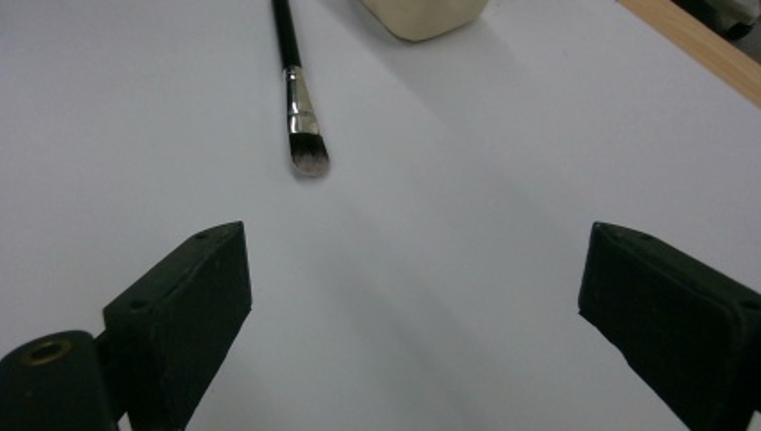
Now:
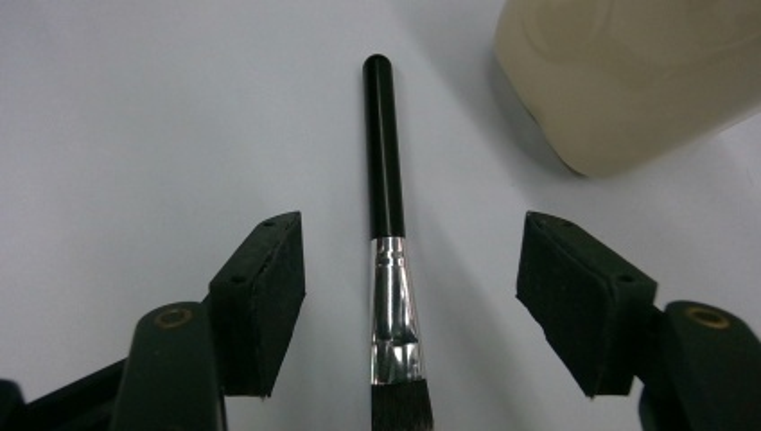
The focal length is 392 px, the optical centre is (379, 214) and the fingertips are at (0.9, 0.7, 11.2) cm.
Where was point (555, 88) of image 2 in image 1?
out of view
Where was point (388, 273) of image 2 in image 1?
[293, 85]
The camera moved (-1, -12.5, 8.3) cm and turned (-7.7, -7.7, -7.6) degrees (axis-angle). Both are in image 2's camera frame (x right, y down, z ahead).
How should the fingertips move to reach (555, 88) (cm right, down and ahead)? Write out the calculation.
Same point in image 1: out of view, so can't triangulate
Depth by eye ≈ 13.4 cm
Right of the camera = (x - centre x) * depth / focal length = (555 - 379) * 13.4 / 392 = 6.0 cm
Down from the camera = (y - centre y) * depth / focal length = (88 - 214) * 13.4 / 392 = -4.3 cm
Offset = (right, down, depth) - fingertips = (6.0, -4.3, 13.4) - (0.9, 0.7, 11.2) = (5.1, -5.0, 2.2) cm
Would the fingertips close on that exact spot? no
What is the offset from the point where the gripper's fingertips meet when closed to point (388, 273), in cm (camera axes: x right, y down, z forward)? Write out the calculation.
Same point in image 1: (293, 85)
Lens distortion: small
Without the rotation = (293, 85) rotated by (7.7, 7.7, 7.6) degrees = (366, 19)
Shift in y = 19 - 273 = -254 px
Pixels from centre = 19 - 214 = -195 px
Depth = (focal length * move down - pixels from centre * move ahead) / shift = (392 * (-12.5) - (-195) * 8.3) / (-254) = (-4900 - (-1618.5)) / (-254) = -3281.5 / (-254) = 12.9 cm
Right of the camera = (x - centre x) * depth / focal length = (388 - 379) * 12.9 / 392 = 0.3 cm
Down from the camera = (y - centre y) * depth / focal length = (273 - 214) * 12.9 / 392 = 1.9 cm
Offset = (right, down, depth) - fingertips = (0.3, 1.9, 12.9) - (0.9, 0.7, 11.2) = (-0.6, 1.2, 1.7) cm
Would the fingertips close on that exact spot? maybe
